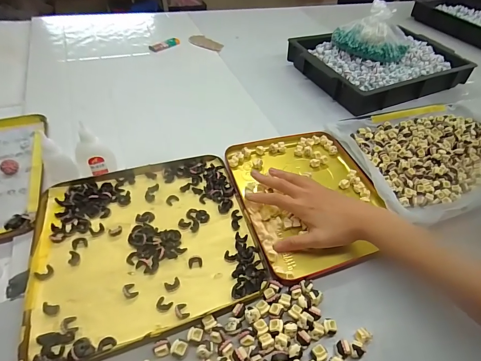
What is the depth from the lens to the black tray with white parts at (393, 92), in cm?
74.7
